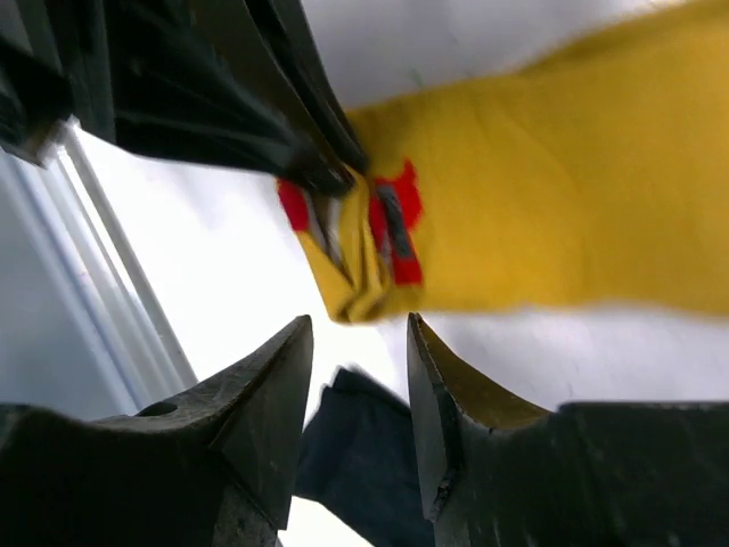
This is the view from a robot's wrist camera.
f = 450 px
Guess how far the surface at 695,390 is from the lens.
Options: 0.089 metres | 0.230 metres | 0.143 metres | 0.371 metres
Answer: 0.143 metres
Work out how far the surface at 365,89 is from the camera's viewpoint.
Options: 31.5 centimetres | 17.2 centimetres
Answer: 17.2 centimetres
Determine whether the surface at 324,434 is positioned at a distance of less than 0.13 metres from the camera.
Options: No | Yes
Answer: No
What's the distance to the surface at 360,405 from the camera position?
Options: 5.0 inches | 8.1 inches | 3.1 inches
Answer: 8.1 inches
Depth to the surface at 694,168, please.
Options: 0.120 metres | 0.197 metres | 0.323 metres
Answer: 0.120 metres
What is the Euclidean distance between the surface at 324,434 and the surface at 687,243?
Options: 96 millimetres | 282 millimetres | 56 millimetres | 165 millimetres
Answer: 165 millimetres
